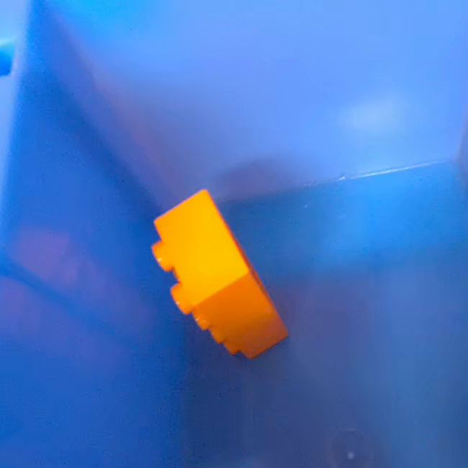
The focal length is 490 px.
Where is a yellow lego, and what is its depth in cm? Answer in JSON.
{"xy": [220, 292], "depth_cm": 14.3}
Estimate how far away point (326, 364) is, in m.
0.190
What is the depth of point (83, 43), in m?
0.145
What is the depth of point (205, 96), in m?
0.168
